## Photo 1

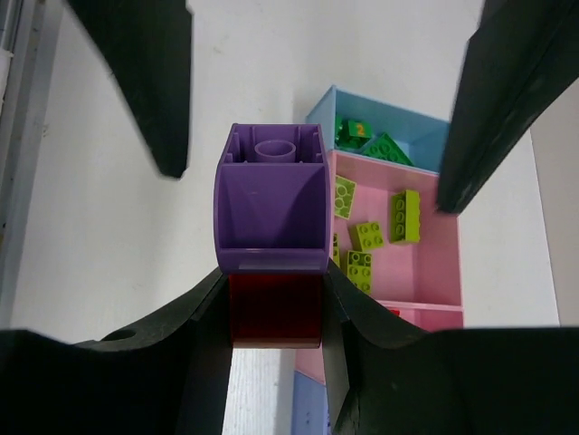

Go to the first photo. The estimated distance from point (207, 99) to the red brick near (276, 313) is 13.3 inches.
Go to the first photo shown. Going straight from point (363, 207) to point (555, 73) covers 14.5 inches.
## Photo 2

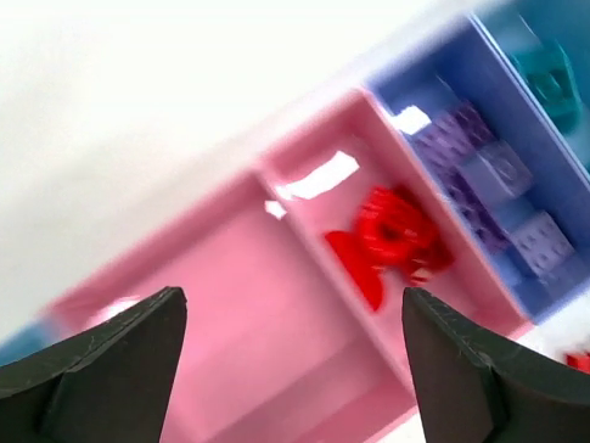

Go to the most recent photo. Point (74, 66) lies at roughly 14.0 inches from the camera.
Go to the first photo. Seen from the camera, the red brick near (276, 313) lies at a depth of 4.9 inches.
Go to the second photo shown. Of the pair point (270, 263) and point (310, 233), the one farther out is point (270, 263).
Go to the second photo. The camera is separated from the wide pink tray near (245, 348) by 13.1 inches.
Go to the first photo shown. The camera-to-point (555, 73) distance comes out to 3.1 inches.
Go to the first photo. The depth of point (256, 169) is 4.2 inches.
